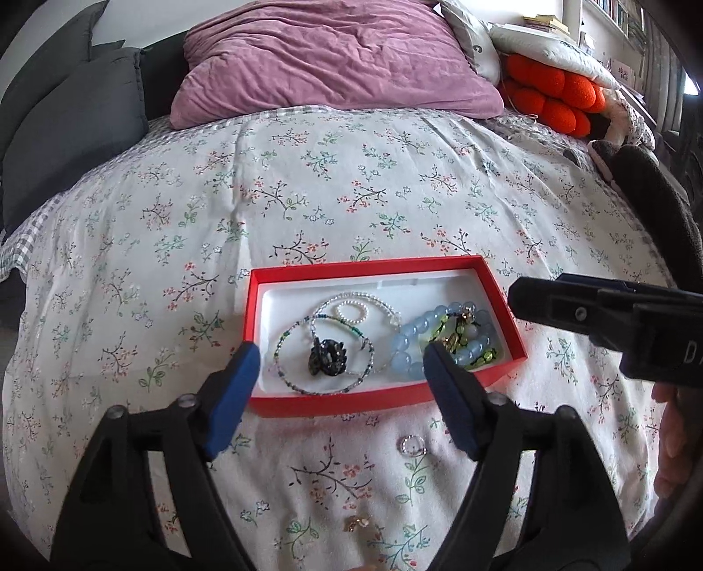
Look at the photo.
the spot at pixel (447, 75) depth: 48.6 centimetres.
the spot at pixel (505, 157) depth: 35.4 centimetres.
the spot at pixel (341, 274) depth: 19.5 centimetres.
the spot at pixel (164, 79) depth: 49.9 centimetres.
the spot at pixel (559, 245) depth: 27.3 centimetres.
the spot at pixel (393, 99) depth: 48.9 centimetres.
